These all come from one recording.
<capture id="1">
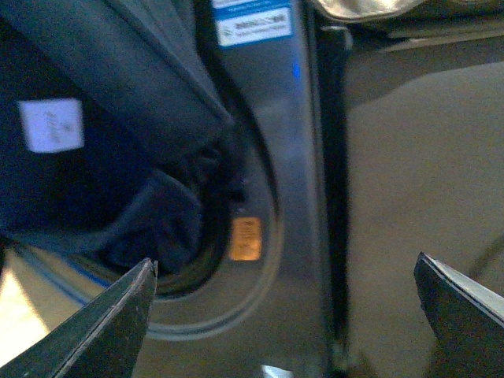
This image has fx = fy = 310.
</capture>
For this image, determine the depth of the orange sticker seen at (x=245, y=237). Around 37.0 cm.
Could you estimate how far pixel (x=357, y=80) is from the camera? Around 27.3 cm.
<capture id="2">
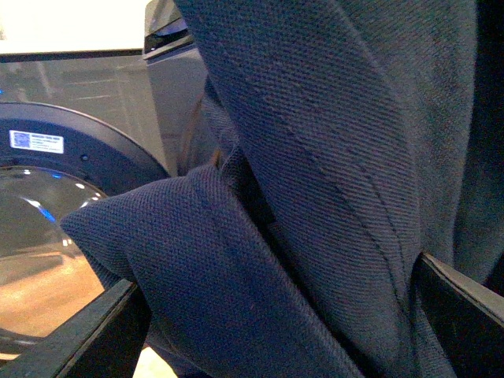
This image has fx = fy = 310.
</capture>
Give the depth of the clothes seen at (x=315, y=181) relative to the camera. Around 6.7 cm.
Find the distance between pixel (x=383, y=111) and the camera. Around 6.8 cm.
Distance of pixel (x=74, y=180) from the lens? Around 47.3 cm.
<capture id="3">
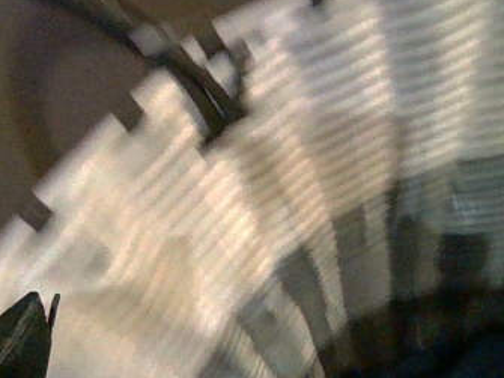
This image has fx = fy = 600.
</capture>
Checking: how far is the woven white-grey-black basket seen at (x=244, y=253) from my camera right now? Around 25.1 cm.
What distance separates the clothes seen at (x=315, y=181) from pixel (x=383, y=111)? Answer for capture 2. Around 2.2 cm.
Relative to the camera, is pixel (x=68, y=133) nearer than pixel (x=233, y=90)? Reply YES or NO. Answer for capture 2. NO.
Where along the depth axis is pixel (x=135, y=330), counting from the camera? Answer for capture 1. Around 8.5 cm.
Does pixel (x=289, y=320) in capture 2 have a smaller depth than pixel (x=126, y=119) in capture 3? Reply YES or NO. YES.
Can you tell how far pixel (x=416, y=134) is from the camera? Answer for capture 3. Around 25.8 cm.
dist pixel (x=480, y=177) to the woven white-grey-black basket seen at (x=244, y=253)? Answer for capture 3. Around 12.3 cm.
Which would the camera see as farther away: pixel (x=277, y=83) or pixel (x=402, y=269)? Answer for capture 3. Pixel (x=402, y=269).
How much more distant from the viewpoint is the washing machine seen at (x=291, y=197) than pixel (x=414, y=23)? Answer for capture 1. Around 9.0 cm.
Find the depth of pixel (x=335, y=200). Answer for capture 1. Around 33.4 cm.
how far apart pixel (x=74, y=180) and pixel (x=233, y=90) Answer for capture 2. Around 48.6 cm.
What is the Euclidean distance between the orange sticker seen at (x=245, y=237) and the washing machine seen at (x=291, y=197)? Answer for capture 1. Around 8.3 cm.
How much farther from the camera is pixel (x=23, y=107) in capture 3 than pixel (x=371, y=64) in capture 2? 15.3 cm.
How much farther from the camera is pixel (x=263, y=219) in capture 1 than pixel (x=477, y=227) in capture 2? 23.3 cm.
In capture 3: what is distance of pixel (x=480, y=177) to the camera Around 28.9 cm.
